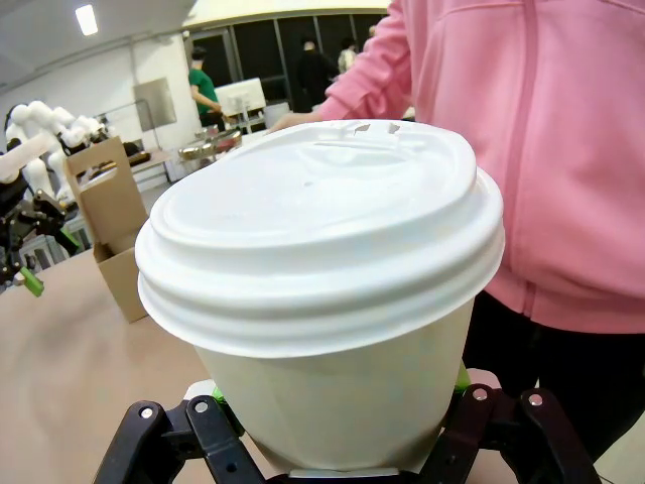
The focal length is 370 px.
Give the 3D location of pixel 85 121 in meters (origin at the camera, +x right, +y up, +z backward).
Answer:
(-1.390, 0.754, -1.733)

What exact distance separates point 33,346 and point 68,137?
1.846 metres

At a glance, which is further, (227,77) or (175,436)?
(227,77)

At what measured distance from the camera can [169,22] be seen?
447.8 centimetres

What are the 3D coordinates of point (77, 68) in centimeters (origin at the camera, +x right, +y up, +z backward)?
(-390.8, 289.8, -436.5)

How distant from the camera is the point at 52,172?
2.182m

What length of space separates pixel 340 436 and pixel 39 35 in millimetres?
5270

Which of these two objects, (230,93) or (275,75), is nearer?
(230,93)

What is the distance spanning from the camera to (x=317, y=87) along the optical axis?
165.17 inches

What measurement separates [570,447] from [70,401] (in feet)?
1.384

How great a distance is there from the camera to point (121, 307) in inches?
16.42

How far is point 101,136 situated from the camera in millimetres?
1773

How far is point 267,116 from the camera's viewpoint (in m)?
4.769

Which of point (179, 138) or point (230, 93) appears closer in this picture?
point (230, 93)

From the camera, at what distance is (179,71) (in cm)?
523.2

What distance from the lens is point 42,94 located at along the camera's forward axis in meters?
4.214

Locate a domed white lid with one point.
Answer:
[317,227]

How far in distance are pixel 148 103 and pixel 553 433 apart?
6338 millimetres
